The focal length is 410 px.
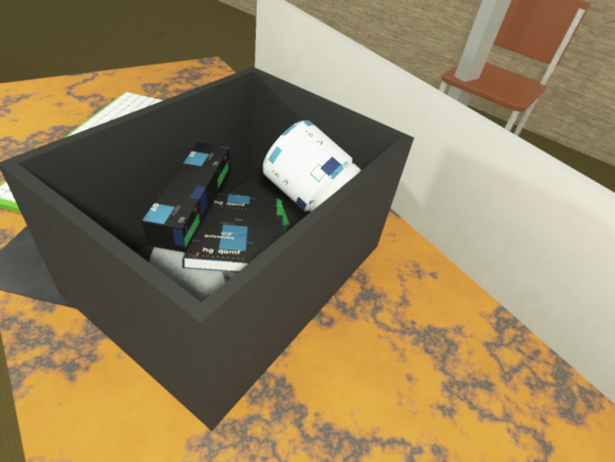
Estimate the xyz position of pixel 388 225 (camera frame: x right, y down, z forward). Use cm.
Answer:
(15.3, -1.1, 77.4)

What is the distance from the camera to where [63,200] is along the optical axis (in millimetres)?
401

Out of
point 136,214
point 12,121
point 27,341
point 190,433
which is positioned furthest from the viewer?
point 12,121

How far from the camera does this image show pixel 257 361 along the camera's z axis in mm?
484

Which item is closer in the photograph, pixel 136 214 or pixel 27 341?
pixel 27 341

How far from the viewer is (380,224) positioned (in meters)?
0.67

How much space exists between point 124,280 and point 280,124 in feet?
1.34

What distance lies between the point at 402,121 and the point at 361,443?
0.66 metres

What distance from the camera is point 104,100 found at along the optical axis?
97.8 centimetres

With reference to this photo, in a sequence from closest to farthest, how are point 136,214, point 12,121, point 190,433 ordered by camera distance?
point 190,433
point 136,214
point 12,121

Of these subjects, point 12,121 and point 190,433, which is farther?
point 12,121

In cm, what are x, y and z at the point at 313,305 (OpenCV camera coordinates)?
(0.8, 10.2, 56.6)

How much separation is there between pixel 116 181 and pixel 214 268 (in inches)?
7.50

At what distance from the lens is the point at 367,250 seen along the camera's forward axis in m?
0.68

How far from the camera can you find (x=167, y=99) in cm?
56.8

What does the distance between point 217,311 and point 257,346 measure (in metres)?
0.14

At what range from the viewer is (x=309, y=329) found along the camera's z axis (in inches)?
23.17

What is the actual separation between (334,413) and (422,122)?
1.978 feet

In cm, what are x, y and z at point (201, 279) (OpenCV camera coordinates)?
(-15.9, 7.2, 61.8)

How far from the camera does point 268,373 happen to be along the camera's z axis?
53.2cm

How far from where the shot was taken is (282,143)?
1.587ft

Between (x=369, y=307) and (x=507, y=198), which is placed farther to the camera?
(x=507, y=198)

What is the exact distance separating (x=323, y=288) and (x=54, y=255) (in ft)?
1.09
